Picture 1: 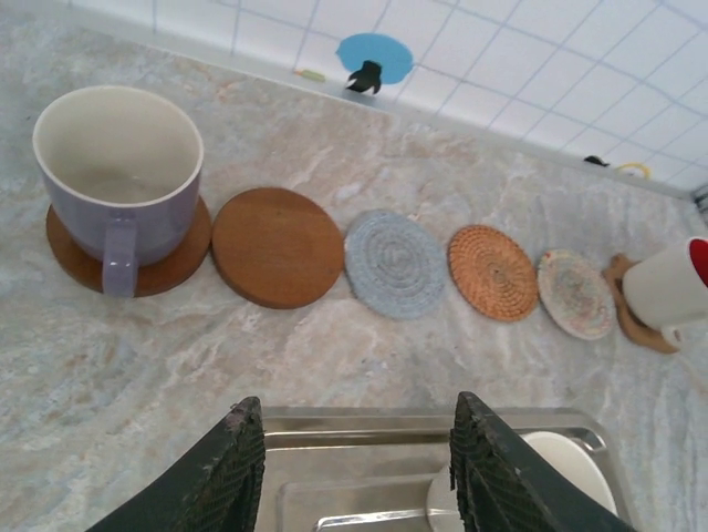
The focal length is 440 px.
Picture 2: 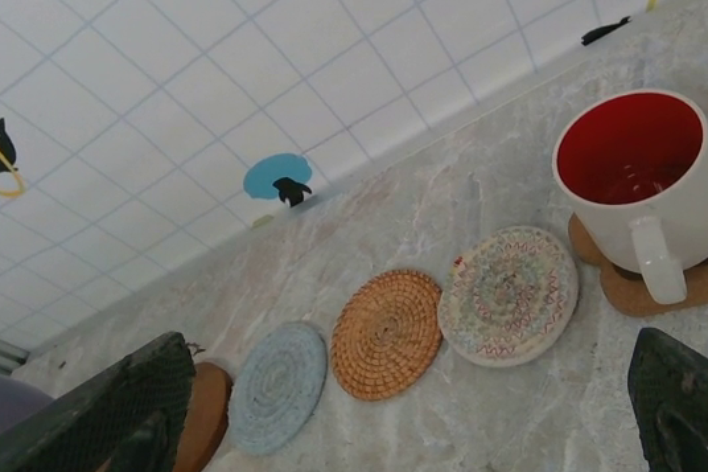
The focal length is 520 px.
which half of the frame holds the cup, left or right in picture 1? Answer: left
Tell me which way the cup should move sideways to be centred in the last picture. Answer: left
